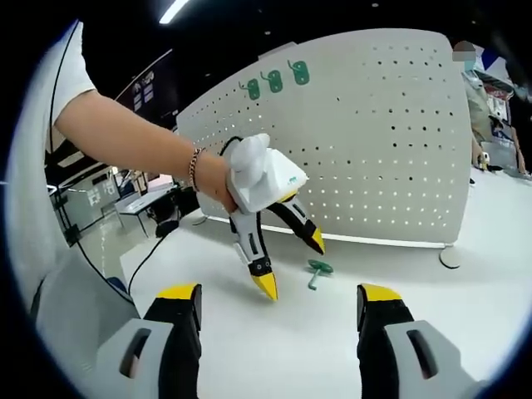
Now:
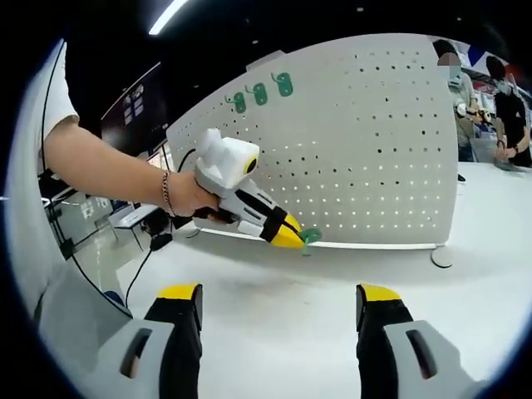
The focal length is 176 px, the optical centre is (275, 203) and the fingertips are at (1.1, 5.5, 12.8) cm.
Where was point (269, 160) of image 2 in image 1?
[282, 149]
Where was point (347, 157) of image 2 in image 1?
[362, 150]
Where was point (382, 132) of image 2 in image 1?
[398, 126]
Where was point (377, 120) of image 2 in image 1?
[393, 113]
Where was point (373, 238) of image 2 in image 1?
[382, 233]
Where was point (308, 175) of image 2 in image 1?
[322, 166]
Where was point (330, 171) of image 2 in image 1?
[344, 163]
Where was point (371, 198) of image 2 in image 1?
[383, 192]
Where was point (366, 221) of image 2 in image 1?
[377, 215]
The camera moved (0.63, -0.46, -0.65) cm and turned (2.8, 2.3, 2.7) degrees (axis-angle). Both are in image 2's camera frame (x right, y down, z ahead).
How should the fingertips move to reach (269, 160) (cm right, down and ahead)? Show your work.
Same point in image 1: (282, 149)
Lens distortion: small
Corrected for the turn = (282, 149) rotated by (-2.8, -2.3, -2.7) degrees = (273, 158)
Shift in x = 273 − 269 = 4 px, too small to triangulate
Depth by eye ≈ 32.9 cm
Right of the camera ≈ -1.2 cm
Down from the camera ≈ -8.2 cm
From the fingertips = (right, down, depth) − fingertips = (-1.2, -8.2, 32.9) − (1.1, 5.5, 12.8) = (-2.3, -13.7, 20.1) cm
If I closed now, would that point be between the fingertips? no
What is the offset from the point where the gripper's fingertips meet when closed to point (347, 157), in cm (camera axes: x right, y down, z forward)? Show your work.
Same point in image 1: (362, 150)
Lens distortion: too large to triangulate
Depth by eye ≈ 25.5 cm
Right of the camera ≈ 11.3 cm
Down from the camera ≈ -7.3 cm
From the fingertips = (right, down, depth) − fingertips = (11.3, -7.3, 25.5) − (1.1, 5.5, 12.8) = (10.2, -12.8, 12.7) cm
If I closed now, would that point be between the fingertips? no
